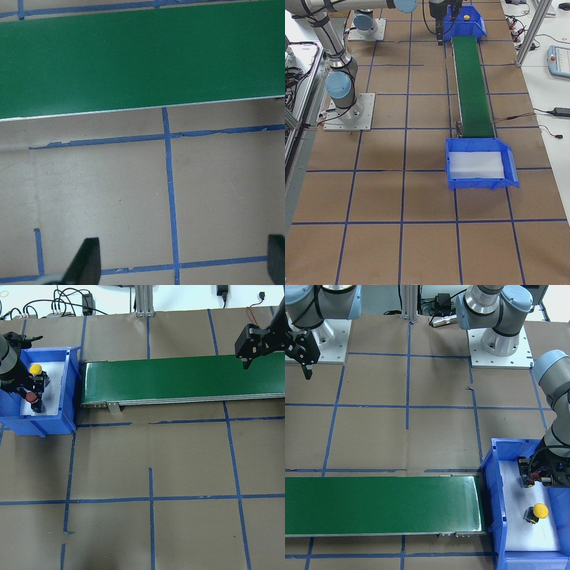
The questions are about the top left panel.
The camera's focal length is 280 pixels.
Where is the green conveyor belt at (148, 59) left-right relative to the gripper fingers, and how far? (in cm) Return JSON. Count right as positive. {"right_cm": -3}
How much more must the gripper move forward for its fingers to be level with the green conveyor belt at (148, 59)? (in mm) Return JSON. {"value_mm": 286}
